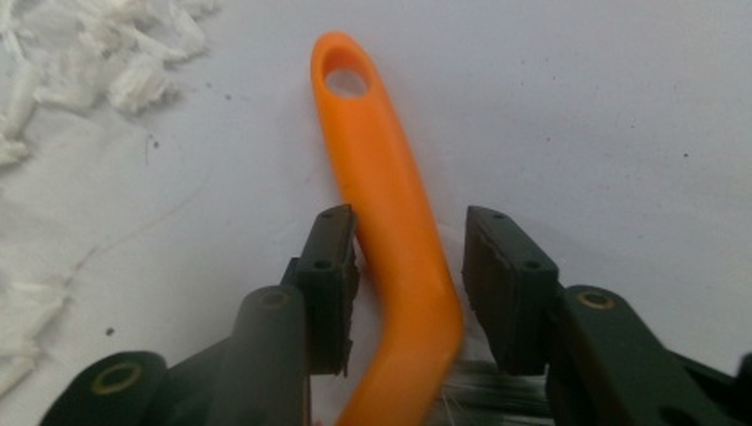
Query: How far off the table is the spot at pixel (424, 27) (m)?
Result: 0.000 meters
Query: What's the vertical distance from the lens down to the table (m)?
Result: 0.109 meters
